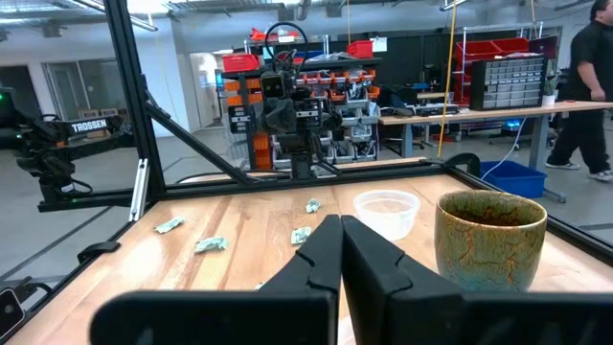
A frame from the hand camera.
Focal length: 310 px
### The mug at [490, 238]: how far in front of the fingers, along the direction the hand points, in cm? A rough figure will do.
The mug at [490, 238] is 15 centimetres ahead.

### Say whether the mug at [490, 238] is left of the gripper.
No

